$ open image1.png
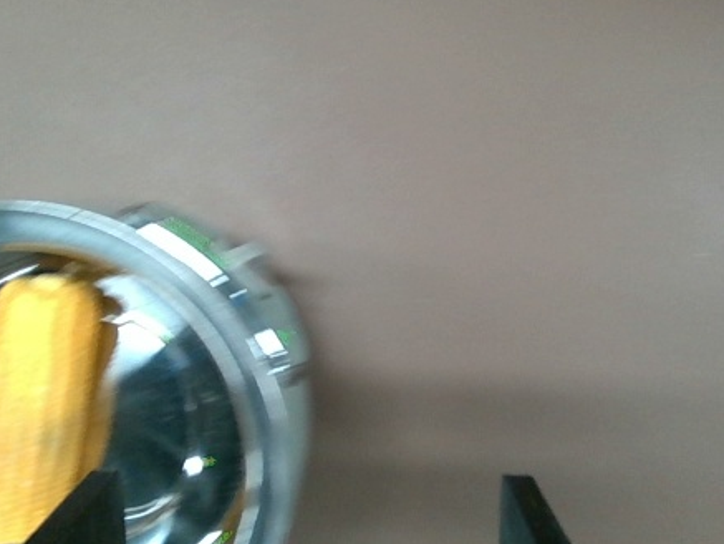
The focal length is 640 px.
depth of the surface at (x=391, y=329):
41.5 centimetres
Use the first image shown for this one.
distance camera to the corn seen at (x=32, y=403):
30.5 centimetres
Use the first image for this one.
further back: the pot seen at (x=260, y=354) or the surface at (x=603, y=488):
the surface at (x=603, y=488)
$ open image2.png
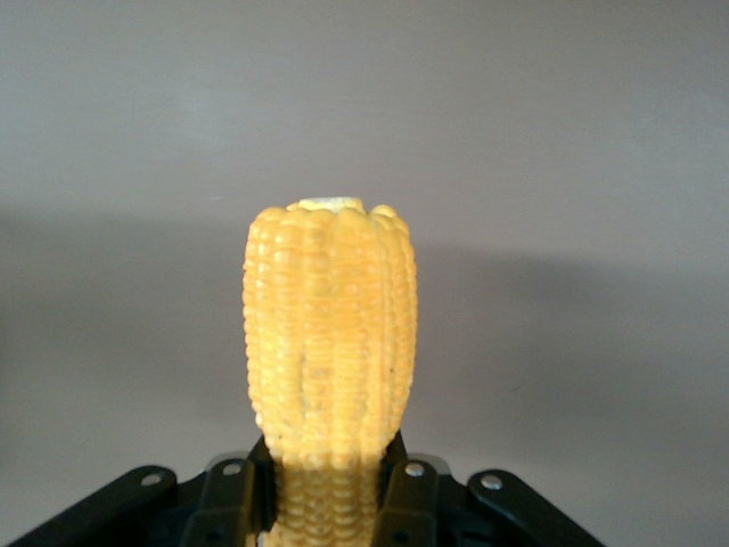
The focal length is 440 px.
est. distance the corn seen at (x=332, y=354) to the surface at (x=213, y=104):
27.5 centimetres
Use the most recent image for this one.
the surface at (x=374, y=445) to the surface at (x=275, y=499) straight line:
3.4 centimetres
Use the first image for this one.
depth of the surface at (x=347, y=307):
41.3 centimetres
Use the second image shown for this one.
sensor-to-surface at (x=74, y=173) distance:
34.4 centimetres
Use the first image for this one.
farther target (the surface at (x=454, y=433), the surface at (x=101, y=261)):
the surface at (x=454, y=433)
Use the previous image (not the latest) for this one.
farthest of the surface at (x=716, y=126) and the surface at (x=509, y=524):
the surface at (x=716, y=126)
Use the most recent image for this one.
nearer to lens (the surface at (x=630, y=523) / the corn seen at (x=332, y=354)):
the corn seen at (x=332, y=354)
